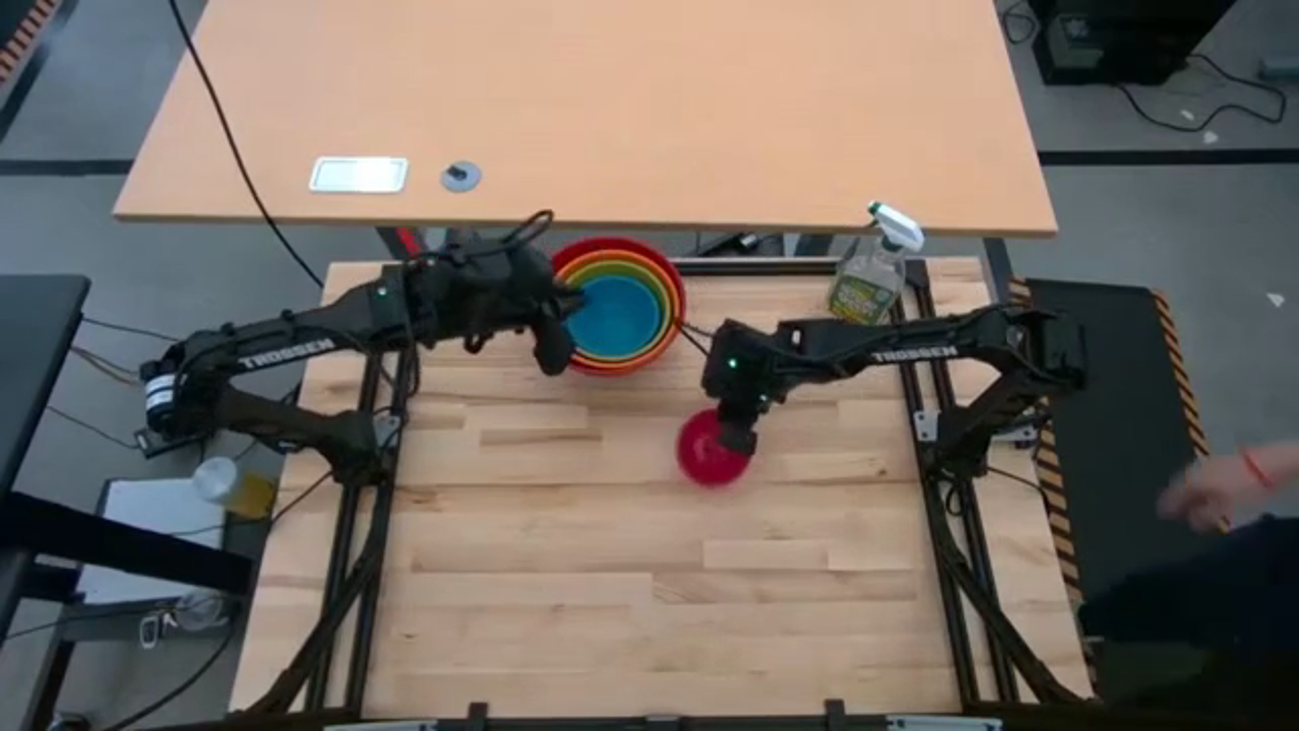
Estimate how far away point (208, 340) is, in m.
0.652
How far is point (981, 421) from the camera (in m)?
0.839
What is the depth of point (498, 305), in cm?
73.6
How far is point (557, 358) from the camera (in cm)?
75.2
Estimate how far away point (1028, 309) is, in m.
0.697
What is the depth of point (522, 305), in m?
0.748
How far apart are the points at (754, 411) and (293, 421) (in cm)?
61.0
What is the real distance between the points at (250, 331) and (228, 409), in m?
0.129
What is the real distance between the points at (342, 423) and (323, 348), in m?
0.251
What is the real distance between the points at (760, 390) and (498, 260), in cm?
39.6
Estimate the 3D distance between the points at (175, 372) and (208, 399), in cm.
5.7
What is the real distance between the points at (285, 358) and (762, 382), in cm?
56.7
